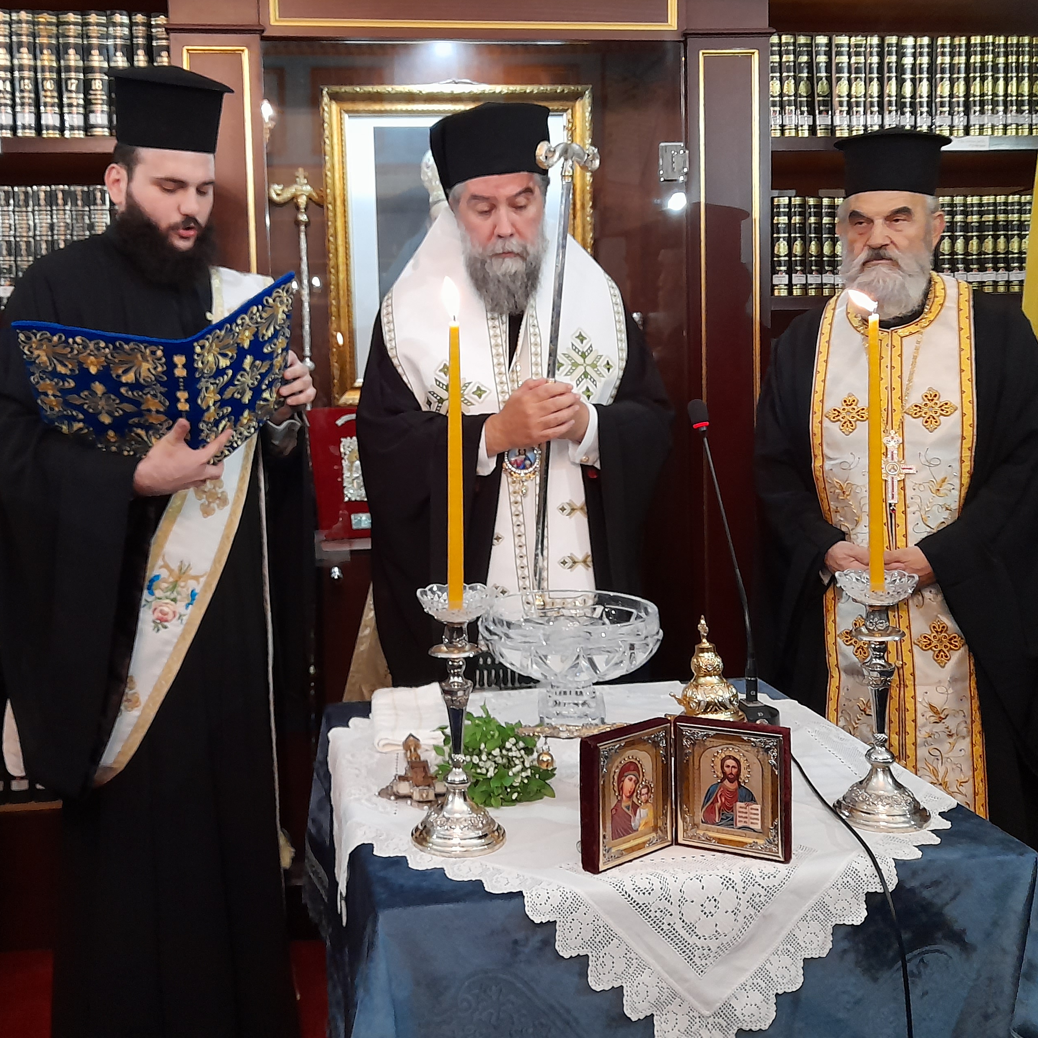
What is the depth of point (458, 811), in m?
1.315
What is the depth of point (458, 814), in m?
1.315
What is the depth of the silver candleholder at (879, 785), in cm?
141.2
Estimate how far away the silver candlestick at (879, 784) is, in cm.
141.2
